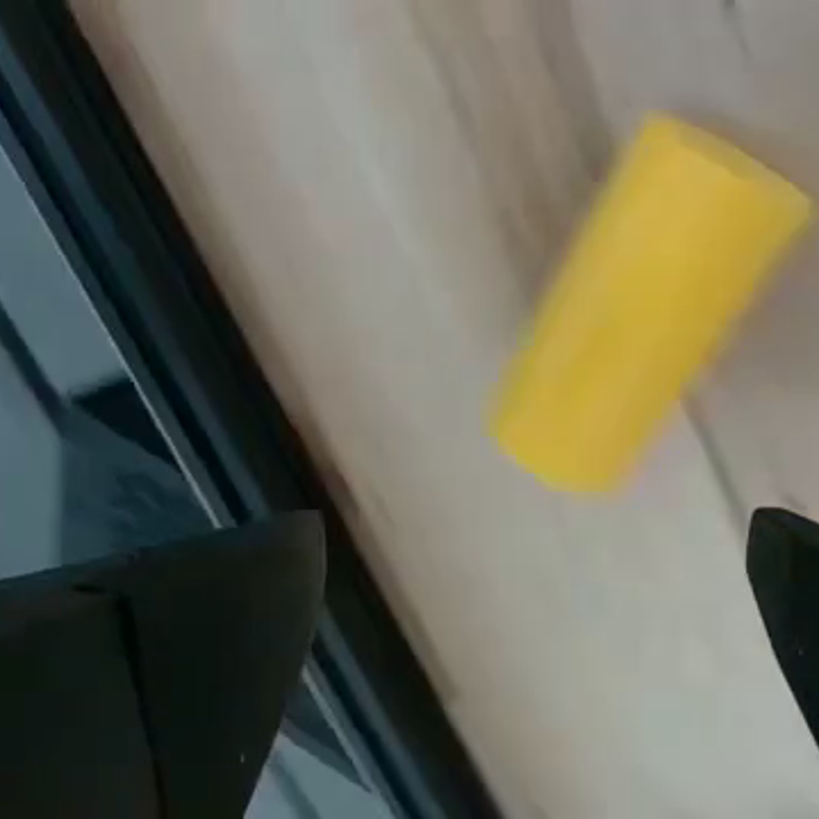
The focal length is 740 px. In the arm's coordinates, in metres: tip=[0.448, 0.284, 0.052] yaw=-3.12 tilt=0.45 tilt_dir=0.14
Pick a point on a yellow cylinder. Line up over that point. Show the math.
Yellow cylinder: pixel (697, 217)
Going straight down, the gripper lands at: (591, 470)
Gap right in the picture ≈ 0.014 m
Gap up in the picture ≈ 0.046 m
Picture right, in the arm's axes = (cos(yaw), sin(yaw)) = (cos(-3.12), sin(-3.12)) = (-1.000, -0.022)
Picture up, in the arm's axes = (-sin(yaw), cos(yaw)) = (0.022, -1.000)
Move = gap right × picture right + gap up × picture up = 0.014 × (-1.000, -0.022) + 0.046 × (0.022, -1.000) = (-0.013, -0.046) m
Goal = tip + move = (0.448, 0.284) + (-0.013, -0.046) = (0.435, 0.238) m
Length of the move = √((-0.013)² + (-0.046)²) = 0.048 m
Lined up to begin with (within 0.02 m)? 0.048 ≥ 0.02, so no
